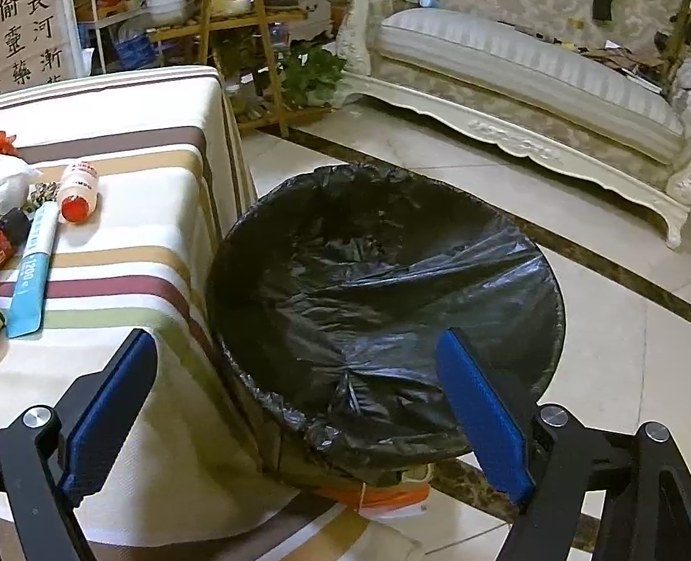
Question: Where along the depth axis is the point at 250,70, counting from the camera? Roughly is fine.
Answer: 130 cm.

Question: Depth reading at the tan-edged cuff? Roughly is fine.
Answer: I don't see the tan-edged cuff anywhere in the frame.

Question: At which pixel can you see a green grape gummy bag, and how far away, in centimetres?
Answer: This image doesn't seem to have a green grape gummy bag in it.

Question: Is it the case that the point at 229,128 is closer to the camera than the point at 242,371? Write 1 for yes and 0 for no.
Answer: 0

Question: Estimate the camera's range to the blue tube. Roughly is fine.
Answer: 16 cm.

